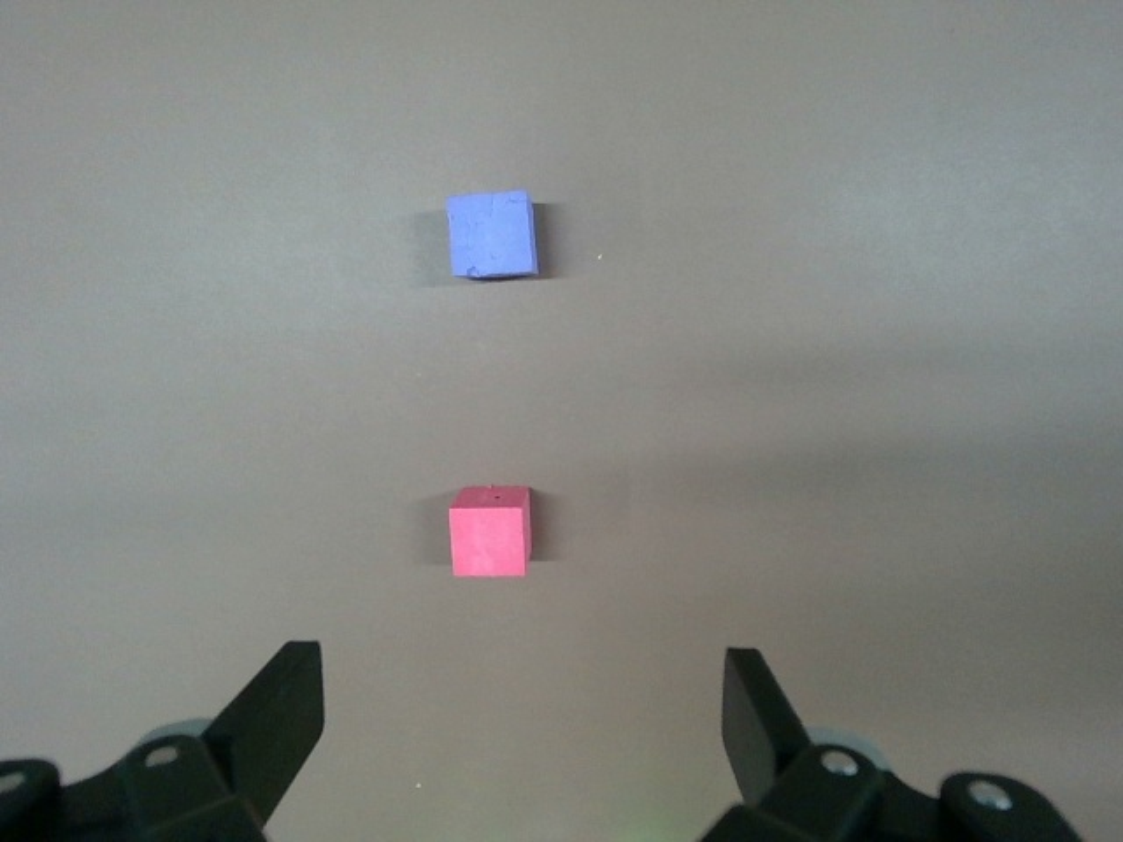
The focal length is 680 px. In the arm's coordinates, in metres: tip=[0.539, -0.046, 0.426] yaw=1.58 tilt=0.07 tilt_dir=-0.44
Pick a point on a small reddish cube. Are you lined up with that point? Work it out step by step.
Small reddish cube: at (488, 516)
Going straight down, the gripper lands at: (570, 425)
Offset right in the image ≈ -0.066 m
Offset up in the image ≈ -0.065 m
Image right, in the arm's axes = (cos(yaw), sin(yaw)) = (cos(1.58), sin(1.58)) = (-0.009, 1.000)
Image up, in the arm's axes = (-sin(yaw), cos(yaw)) = (-1.000, -0.009)
Move = offset right * image right + offset up * image up = -0.066 * (-0.009, 1.000) + (-0.065) * (-1.000, -0.009) = (0.066, -0.065) m
Goal = tip + move = (0.539, -0.046) + (0.066, -0.065) = (0.605, -0.111) m
Length of the move = sqrt(0.066^2 + (-0.065)^2) = 0.093 m
Lined up (within 0.02 m)? 0.093 >= 0.02, so no
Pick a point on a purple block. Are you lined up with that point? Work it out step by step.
Purple block: at (488, 223)
Going straight down, the gripper lands at: (570, 425)
Offset right in the image ≈ -0.057 m
Offset up in the image ≈ 0.163 m
Image right, in the arm's axes = (cos(yaw), sin(yaw)) = (cos(1.58), sin(1.58)) = (-0.009, 1.000)
Image up, in the arm's axes = (-sin(yaw), cos(yaw)) = (-1.000, -0.009)
Move = offset right * image right + offset up * image up = -0.057 * (-0.009, 1.000) + 0.163 * (-1.000, -0.009) = (-0.162, -0.058) m
Goal = tip + move = (0.539, -0.046) + (-0.162, -0.058) = (0.377, -0.104) m
Length of the move = sqrt((-0.162)^2 + (-0.058)^2) = 0.172 m
Lined up (within 0.02 m)? 0.172 >= 0.02, so no
